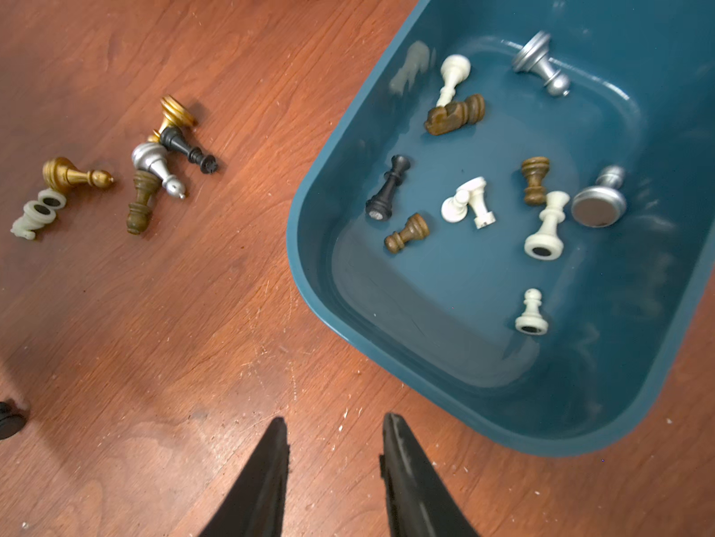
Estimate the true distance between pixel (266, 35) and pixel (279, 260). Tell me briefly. I get 0.18 m.
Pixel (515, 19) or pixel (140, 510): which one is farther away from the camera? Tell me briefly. pixel (515, 19)
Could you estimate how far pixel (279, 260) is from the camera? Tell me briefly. Looks like 0.20 m.
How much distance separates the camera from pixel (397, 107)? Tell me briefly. 0.20 m or so.
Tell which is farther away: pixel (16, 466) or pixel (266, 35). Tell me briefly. Pixel (266, 35) sits farther back.
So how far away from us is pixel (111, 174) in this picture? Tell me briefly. Approximately 0.23 m.
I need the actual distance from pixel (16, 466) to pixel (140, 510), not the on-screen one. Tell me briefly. Around 0.09 m, point to point.
